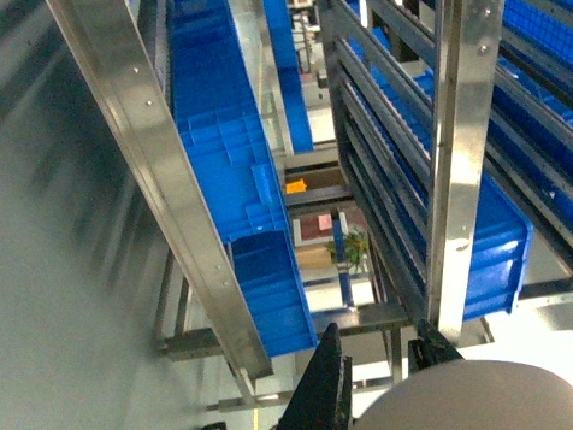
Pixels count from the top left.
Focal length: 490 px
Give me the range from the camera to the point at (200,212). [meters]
0.931

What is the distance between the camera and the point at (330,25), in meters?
1.616

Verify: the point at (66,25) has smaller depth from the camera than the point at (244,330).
yes

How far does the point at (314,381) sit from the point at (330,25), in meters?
1.665

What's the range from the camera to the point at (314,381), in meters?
0.093

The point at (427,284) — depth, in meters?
1.184

